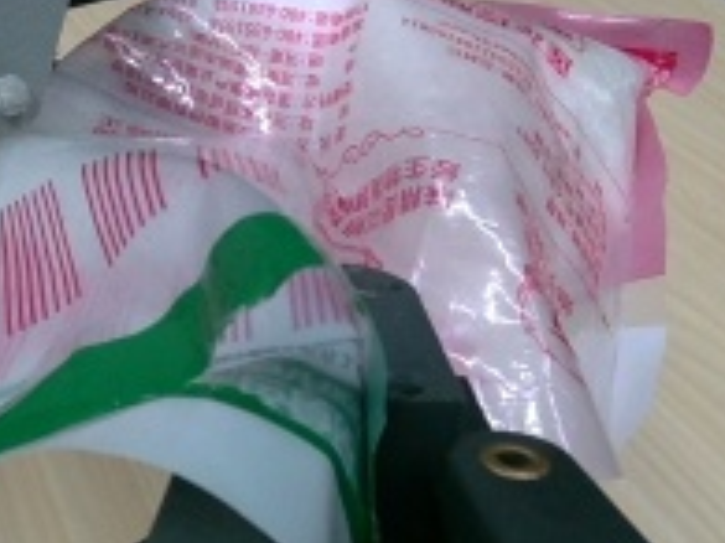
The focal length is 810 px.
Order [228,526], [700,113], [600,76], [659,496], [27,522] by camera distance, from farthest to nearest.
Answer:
[700,113]
[659,496]
[27,522]
[600,76]
[228,526]

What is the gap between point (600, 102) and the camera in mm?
177

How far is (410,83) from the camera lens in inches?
5.80

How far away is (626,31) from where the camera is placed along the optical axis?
0.21 m

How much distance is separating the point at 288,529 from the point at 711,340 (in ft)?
1.03

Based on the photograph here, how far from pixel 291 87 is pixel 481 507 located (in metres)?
0.10

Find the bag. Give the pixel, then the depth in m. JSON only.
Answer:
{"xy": [369, 132], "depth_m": 0.147}

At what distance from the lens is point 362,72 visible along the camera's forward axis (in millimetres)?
151

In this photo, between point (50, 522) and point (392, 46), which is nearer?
point (392, 46)

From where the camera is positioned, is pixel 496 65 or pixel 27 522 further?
pixel 27 522

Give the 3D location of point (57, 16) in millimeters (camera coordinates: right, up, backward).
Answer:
(-42, 36, -108)

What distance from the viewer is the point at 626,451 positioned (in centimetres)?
30.1

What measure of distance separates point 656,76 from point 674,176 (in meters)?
0.22

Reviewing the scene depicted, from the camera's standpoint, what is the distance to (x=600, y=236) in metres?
0.17

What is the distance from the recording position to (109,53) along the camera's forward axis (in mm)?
148

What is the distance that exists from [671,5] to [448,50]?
44.4cm

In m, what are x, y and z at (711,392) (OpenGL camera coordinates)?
(0.131, -0.046, -0.324)

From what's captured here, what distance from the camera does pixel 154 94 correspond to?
0.15m
